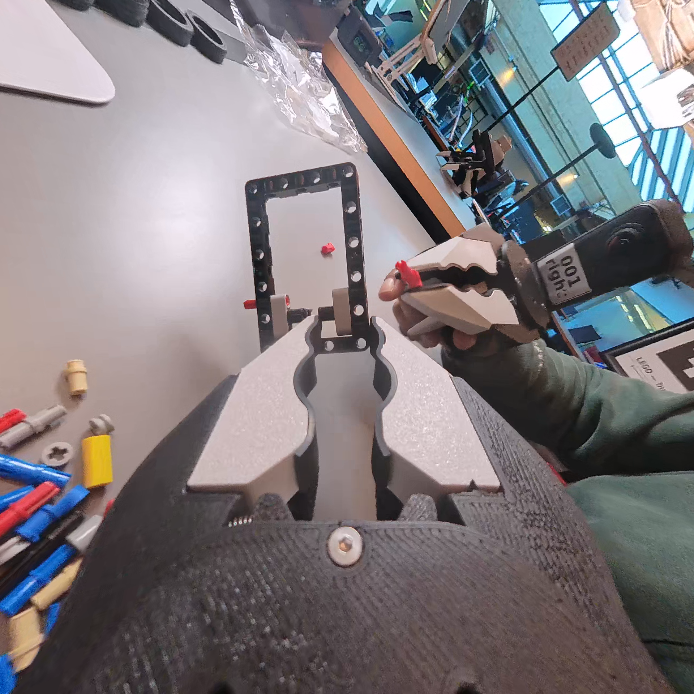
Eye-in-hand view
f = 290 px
Operator: Is the red plastic pin located at column 406, row 273 less than 6 cm away from where the picture was taken? Reply YES or NO.
Robot: NO
Operator: Estimate depth: the spot at pixel column 276, row 181.
Robot: 14.2 cm
Operator: I'm wondering how far the grey counter located at column 150, row 187 is from the red plastic pin located at column 406, row 273.
Robot: 16.1 cm
